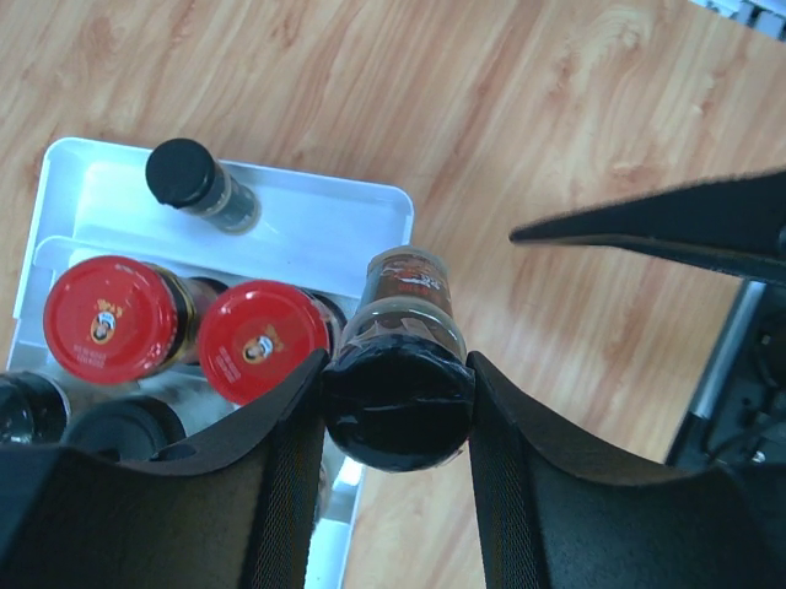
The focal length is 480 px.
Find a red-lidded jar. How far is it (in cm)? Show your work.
Location: (120, 318)
Endpoints: (113, 383), (143, 263)
Size in the image = √((143 - 113)² + (383 - 263)²) = 124 px
True size ≈ 6.2 cm
Distance = focal length · true size / size in the image = 480 · 6.2 / 124 = 24.0 cm
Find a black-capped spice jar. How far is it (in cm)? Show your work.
Location: (187, 180)
Endpoints: (183, 210), (223, 167)
Size in the image = √((223 - 183)² + (210 - 167)²) = 59 px
True size ≈ 3.6 cm
Distance = focal length · true size / size in the image = 480 · 3.6 / 59 = 29.3 cm
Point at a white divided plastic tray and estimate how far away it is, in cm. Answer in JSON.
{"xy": [323, 226], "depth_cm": 38.2}
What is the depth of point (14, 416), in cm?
26.0
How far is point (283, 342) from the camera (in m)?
0.240
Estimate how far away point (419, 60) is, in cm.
39.2
